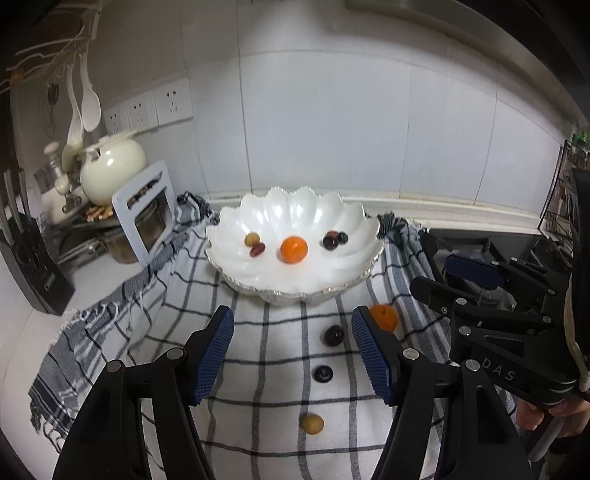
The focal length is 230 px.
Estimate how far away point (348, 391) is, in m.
0.218
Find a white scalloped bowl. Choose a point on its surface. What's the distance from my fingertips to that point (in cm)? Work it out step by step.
Where the fingertips would meet: pixel (291, 310), depth ≈ 13.1 cm
White scalloped bowl: pixel (236, 259), depth ≈ 37.0 cm
Forward = object depth − fingertip depth = 37.0 − 13.1 = 23.9 cm
Right of the fingertips ≈ -9.3 cm
Down from the fingertips ≈ -2.2 cm
Distance = √(forward² + right² + down²) = √(23.9² + (-9.3)² + (-2.2)²) = 25.7 cm
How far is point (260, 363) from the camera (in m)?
0.251
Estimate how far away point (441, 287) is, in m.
0.124
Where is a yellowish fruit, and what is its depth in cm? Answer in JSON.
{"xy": [312, 424], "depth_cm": 17.7}
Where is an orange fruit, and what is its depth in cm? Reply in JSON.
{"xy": [294, 249], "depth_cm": 35.3}
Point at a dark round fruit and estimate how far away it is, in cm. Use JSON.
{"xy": [334, 336], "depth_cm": 25.7}
